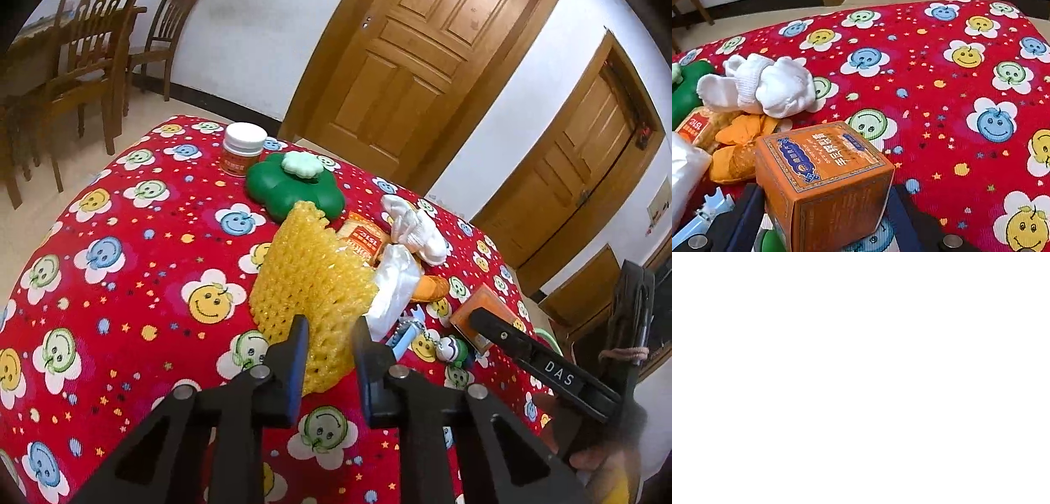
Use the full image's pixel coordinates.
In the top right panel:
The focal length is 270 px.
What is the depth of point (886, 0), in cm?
142.5
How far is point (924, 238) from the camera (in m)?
0.077
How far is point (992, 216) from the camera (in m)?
0.115
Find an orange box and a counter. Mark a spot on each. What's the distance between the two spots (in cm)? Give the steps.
Orange box: pixel (823, 185), depth ~ 9.7 cm
Counter: pixel (986, 66), depth ~ 18.5 cm
Difference across the image ~ 14.4 cm
Depth difference = 18.5 - 9.7 = 8.8 cm
Total distance = sqrt(difference across the image**2 + depth difference**2) = sqrt(14.4**2 + 8.8**2) = 16.9 cm
